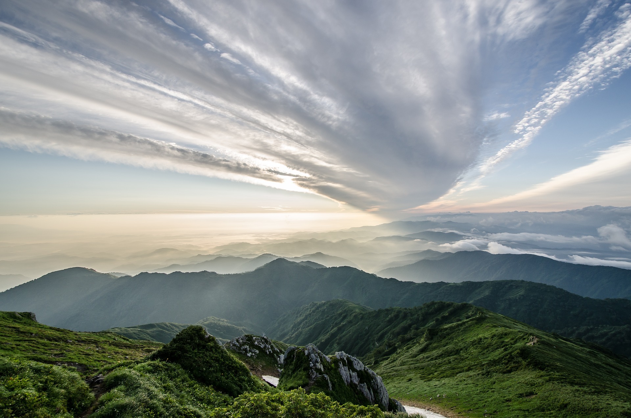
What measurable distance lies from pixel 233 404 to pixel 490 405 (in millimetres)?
64228

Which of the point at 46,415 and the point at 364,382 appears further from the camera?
the point at 364,382

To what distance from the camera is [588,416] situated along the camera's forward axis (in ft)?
146

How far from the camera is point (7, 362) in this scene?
55.6 feet

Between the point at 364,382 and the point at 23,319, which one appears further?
the point at 23,319

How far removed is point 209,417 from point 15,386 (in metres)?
12.0

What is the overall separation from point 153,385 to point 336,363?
38.5m

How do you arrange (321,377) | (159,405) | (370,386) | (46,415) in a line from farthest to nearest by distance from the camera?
(370,386) → (321,377) → (159,405) → (46,415)

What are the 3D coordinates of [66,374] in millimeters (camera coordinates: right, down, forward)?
(-19478, 12891, 19000)

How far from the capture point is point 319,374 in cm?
4494

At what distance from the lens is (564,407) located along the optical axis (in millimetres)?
48375

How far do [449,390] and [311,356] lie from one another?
159 feet

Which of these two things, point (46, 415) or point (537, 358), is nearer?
point (46, 415)

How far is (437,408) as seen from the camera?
59406 millimetres

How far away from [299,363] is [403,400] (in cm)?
4311

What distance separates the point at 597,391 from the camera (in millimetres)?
54500

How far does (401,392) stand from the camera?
78.9 meters

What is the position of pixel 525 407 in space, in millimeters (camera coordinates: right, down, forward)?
(43634, 41276, 50562)

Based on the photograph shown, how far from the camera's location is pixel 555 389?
181 ft

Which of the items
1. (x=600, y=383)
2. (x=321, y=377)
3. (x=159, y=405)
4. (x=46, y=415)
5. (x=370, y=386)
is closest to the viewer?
(x=46, y=415)

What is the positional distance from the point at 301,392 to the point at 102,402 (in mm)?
18008

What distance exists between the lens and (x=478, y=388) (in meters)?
64.9

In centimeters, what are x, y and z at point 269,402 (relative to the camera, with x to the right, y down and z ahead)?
(-361, 1515, 1903)
